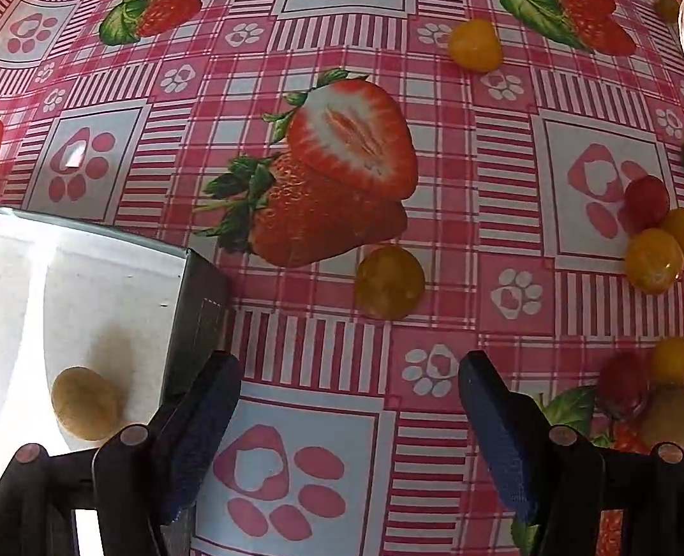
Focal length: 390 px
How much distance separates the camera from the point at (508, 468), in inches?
Maybe 2.9 in.
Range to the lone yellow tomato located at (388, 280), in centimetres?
Roughly 11.9 cm from the viewpoint.
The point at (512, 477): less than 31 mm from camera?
no
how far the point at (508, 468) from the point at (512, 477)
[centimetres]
approx 0.3 cm
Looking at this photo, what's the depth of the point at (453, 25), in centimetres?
Around 16.0 cm.
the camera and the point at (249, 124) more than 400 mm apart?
no
